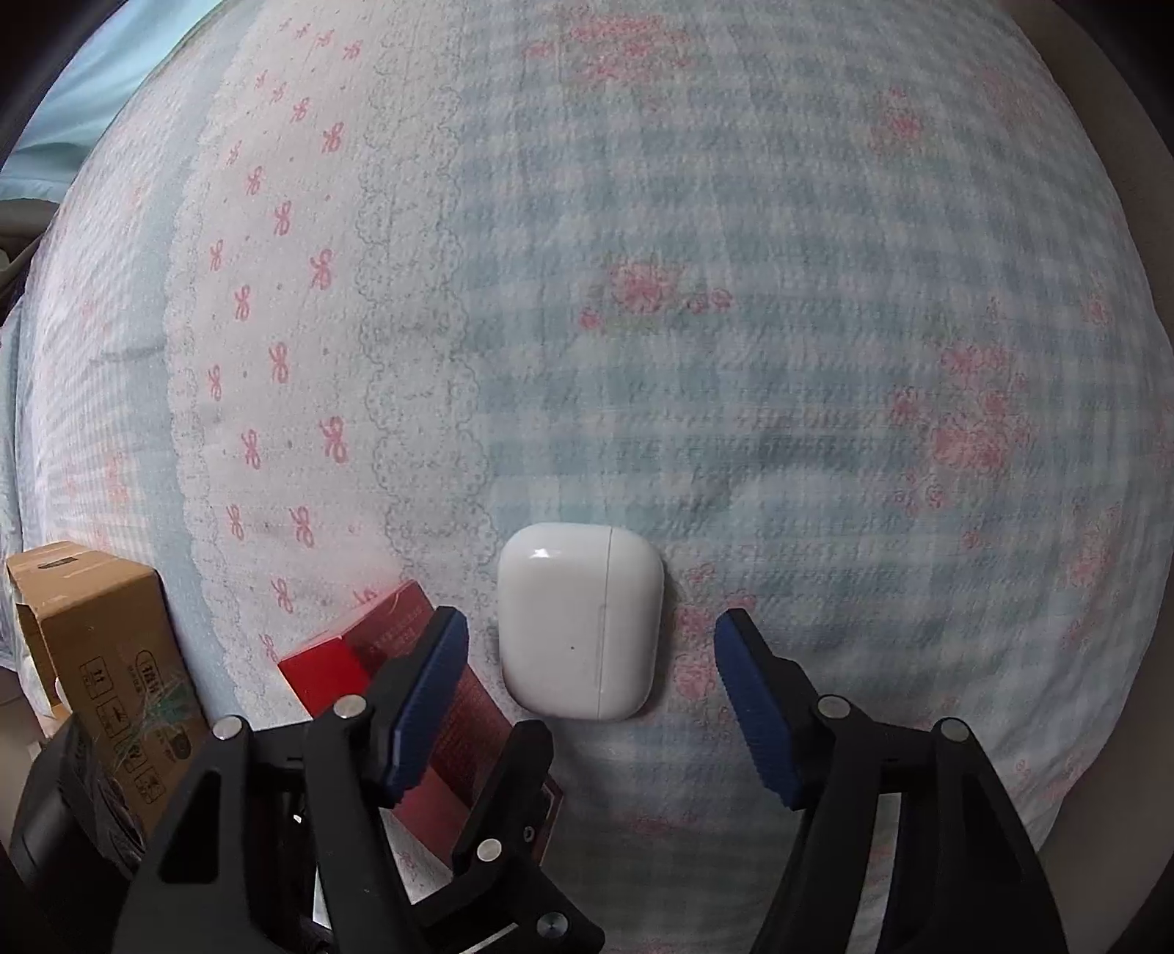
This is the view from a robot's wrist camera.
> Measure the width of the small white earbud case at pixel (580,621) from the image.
about 4.3 centimetres
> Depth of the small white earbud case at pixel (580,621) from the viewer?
about 11.1 centimetres
